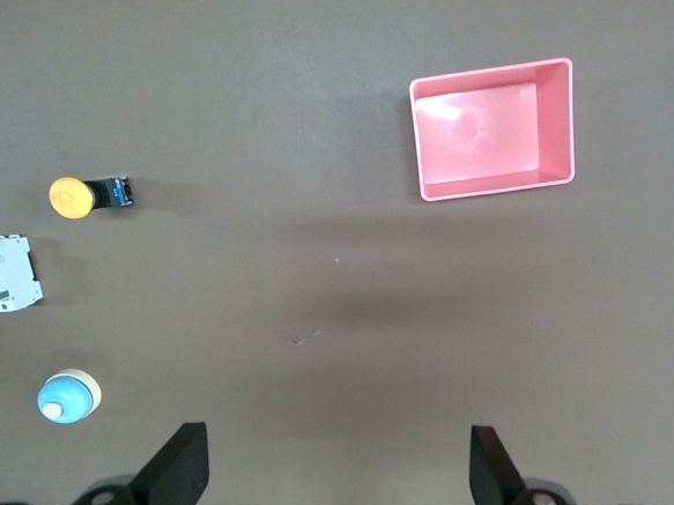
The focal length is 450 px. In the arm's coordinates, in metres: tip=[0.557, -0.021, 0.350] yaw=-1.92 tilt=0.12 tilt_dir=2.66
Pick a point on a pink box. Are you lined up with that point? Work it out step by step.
Pink box: at (491, 127)
Spot straight below the gripper: (364, 253)
Error right in the image ≈ 0.136 m
Error up in the image ≈ 0.135 m
Image right, in the arm's axes = (cos(yaw), sin(yaw)) = (cos(-1.92), sin(-1.92)) = (-0.342, -0.940)
Image up, in the arm's axes = (-sin(yaw), cos(yaw)) = (0.940, -0.342)
Move = error right × image right + error up × image up = 0.136 × (-0.342, -0.940) + 0.135 × (0.940, -0.342) = (0.080, -0.174) m
Goal = tip + move = (0.557, -0.021) + (0.080, -0.174) = (0.637, -0.195) m
Distance to move = √(0.080² + (-0.174)²) = 0.192 m
Lined up (within 0.02 m)? 0.192 ≥ 0.02, so no
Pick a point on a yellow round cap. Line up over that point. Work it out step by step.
Yellow round cap: at (71, 197)
Spot straight below the gripper: (364, 253)
Error right in the image ≈ -0.273 m
Error up in the image ≈ 0.073 m
Image right, in the arm's axes = (cos(yaw), sin(yaw)) = (cos(-1.92), sin(-1.92)) = (-0.342, -0.940)
Image up, in the arm's axes = (-sin(yaw), cos(yaw)) = (0.940, -0.342)
Move = error right × image right + error up × image up = -0.273 × (-0.342, -0.940) + 0.073 × (0.940, -0.342) = (0.162, 0.232) m
Goal = tip + move = (0.557, -0.021) + (0.162, 0.232) = (0.719, 0.211) m
Distance to move = √(0.162² + 0.232²) = 0.283 m
Lined up before the move (within 0.02 m)? 0.283 ≥ 0.02, so no
